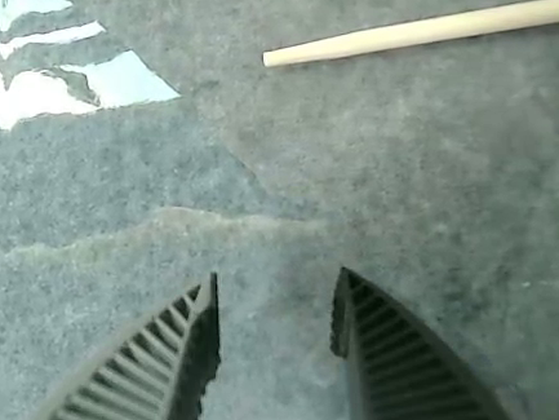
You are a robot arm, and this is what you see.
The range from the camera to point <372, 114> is 150 mm.
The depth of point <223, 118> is 162 mm.
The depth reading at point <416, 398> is 92 mm.
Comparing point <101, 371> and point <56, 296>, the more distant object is point <56, 296>.
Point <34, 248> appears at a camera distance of 172 mm.
